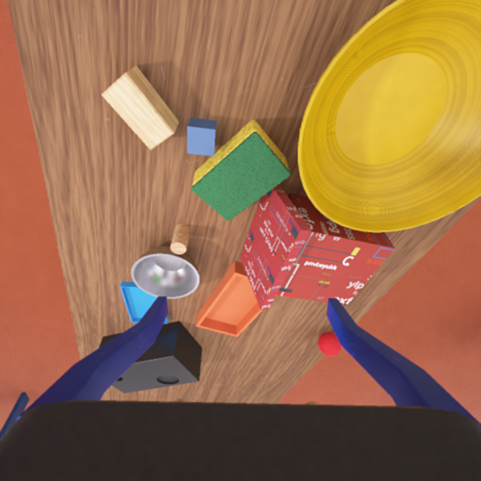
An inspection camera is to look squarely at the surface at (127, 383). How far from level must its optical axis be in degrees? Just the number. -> 89
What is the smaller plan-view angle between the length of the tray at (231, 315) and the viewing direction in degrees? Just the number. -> 29
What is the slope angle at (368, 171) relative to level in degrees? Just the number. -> 39
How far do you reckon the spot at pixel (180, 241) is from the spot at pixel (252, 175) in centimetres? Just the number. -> 12
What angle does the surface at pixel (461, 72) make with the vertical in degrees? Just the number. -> 50
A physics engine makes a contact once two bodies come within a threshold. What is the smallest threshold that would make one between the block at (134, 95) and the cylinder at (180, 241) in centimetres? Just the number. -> 11
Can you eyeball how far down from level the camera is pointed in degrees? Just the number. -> 49
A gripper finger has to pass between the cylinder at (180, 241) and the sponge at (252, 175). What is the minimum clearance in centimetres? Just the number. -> 6
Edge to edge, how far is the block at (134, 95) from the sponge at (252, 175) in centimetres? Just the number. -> 5
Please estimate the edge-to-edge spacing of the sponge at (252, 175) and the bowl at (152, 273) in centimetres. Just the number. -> 8
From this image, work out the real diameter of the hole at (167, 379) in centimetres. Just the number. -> 4
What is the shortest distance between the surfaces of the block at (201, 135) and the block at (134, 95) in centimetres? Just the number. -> 1
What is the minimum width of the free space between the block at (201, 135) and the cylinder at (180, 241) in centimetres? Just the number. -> 11
